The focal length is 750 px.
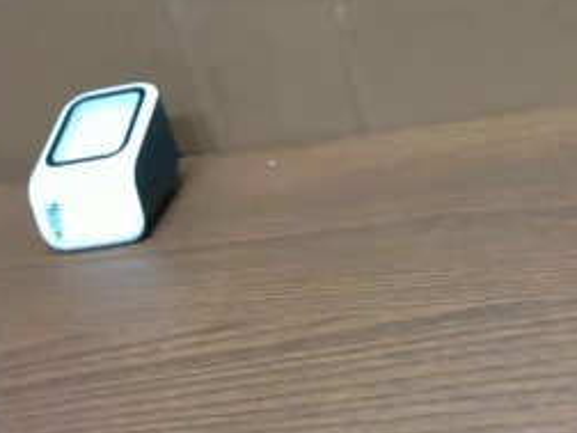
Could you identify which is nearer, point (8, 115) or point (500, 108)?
point (500, 108)

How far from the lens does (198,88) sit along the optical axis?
26.89 inches

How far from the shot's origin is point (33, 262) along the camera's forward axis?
0.61 meters

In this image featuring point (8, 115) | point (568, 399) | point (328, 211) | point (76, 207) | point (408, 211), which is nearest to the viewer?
point (568, 399)

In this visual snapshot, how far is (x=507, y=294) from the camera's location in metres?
0.40

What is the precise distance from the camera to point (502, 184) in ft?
1.66

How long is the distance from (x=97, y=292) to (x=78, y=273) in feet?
0.13

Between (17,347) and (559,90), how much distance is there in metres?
0.44

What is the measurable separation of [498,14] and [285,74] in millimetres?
191

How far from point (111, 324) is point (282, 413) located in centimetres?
16.5

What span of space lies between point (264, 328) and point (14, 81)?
1.435ft

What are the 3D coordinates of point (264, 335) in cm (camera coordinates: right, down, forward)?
(-1.2, 6.8, 43.6)

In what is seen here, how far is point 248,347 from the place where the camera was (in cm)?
43.2

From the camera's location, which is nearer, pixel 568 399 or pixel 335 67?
pixel 568 399

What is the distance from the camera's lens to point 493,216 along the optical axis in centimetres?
47.4

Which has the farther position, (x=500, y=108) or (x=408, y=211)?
(x=500, y=108)

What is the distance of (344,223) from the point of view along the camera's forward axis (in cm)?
52.1

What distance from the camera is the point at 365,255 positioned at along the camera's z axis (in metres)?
0.48

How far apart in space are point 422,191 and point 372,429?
8.74 inches

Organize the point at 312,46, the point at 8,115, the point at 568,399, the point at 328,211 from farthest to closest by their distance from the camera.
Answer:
1. the point at 8,115
2. the point at 312,46
3. the point at 328,211
4. the point at 568,399

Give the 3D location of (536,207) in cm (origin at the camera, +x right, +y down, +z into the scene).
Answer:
(16.1, -0.6, 46.7)

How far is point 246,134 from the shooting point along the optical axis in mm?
694

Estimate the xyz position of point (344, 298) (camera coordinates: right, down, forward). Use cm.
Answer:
(3.5, 4.8, 44.5)
